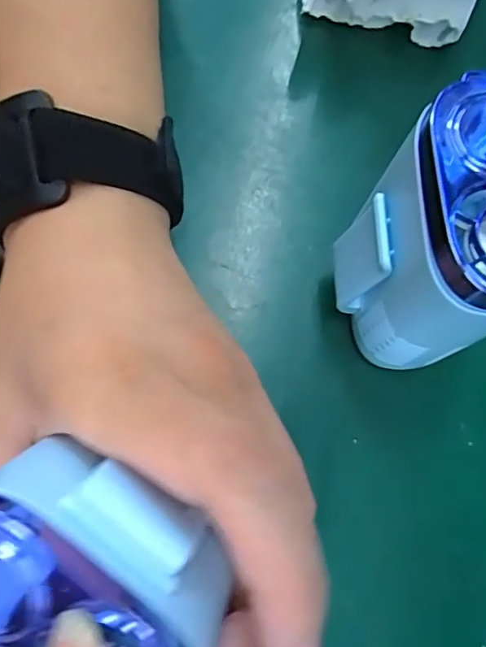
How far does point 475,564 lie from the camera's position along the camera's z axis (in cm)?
20.2

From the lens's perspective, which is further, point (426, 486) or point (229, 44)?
point (229, 44)

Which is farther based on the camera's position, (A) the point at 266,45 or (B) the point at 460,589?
(A) the point at 266,45

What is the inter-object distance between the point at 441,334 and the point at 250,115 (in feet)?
0.44

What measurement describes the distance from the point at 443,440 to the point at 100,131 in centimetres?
16.8

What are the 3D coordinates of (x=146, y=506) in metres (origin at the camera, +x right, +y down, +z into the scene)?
(-0.021, 0.041, 0.112)

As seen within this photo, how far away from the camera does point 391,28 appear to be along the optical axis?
0.870 feet

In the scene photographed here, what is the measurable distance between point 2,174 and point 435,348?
0.15m

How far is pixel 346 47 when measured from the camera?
10.63 inches

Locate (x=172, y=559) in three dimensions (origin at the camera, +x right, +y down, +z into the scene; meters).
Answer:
(-0.015, 0.052, 0.110)

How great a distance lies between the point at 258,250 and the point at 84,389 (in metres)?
0.13

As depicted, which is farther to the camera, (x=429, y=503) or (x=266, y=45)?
(x=266, y=45)

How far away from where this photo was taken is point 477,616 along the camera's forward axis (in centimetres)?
19.6

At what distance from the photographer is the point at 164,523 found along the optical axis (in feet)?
0.37

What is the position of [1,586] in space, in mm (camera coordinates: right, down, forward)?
(-51, 56, 103)

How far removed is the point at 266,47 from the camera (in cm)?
26.0

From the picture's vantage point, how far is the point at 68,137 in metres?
0.16

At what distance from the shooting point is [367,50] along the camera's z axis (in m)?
0.27

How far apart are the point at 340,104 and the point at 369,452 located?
15.8cm

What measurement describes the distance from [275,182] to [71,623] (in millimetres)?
193

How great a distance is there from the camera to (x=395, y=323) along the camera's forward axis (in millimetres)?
184
